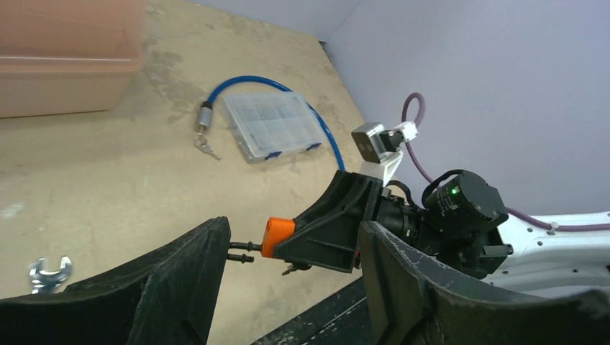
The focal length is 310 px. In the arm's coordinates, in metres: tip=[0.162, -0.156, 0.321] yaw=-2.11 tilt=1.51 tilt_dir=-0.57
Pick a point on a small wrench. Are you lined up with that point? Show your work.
Small wrench: pixel (47, 280)
Spot straight below the gripper: (146, 334)
Error right in the picture ≈ -0.111 m
Error up in the picture ≈ 0.037 m
Picture right, in the arm's axes = (cos(yaw), sin(yaw)) = (cos(-2.11), sin(-2.11)) = (-0.513, -0.858)
Picture up, in the arm's axes = (-sin(yaw), cos(yaw)) = (0.858, -0.513)
Move = error right · picture right + error up · picture up = -0.111 · (-0.513, -0.858) + 0.037 · (0.858, -0.513) = (0.089, 0.076) m
New position = tip + move = (0.162, -0.156) + (0.089, 0.076) = (0.251, -0.080) m
Length of the move = √(0.089² + 0.076²) = 0.117 m
Lined up (within 0.02 m)? 0.117 ≥ 0.02, so no
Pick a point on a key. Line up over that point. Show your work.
Key: pixel (202, 145)
Spot straight below the gripper: (146, 334)
Error right in the picture ≈ 0.000 m
Error up in the picture ≈ 0.290 m
Picture right, in the arm's axes = (cos(yaw), sin(yaw)) = (cos(-2.11), sin(-2.11)) = (-0.513, -0.858)
Picture up, in the arm's axes = (-sin(yaw), cos(yaw)) = (0.858, -0.513)
Move = error right · picture right + error up · picture up = 0.000 · (-0.513, -0.858) + 0.290 · (0.858, -0.513) = (0.249, -0.149) m
New position = tip + move = (0.162, -0.156) + (0.249, -0.149) = (0.411, -0.305) m
Length of the move = √(0.249² + (-0.149)²) = 0.290 m
Lined up already (within 0.02 m)? 0.290 ≥ 0.02, so no
